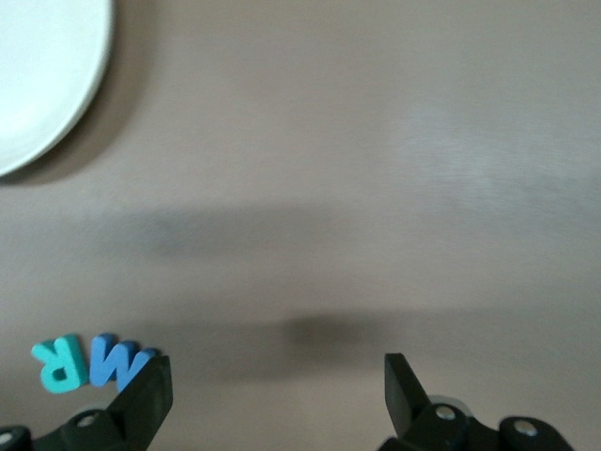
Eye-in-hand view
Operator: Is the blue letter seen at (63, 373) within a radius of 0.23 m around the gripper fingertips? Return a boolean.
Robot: true
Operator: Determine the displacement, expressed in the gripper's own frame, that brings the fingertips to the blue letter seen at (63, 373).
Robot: left 0.146 m, down 0.045 m, forward 0.069 m
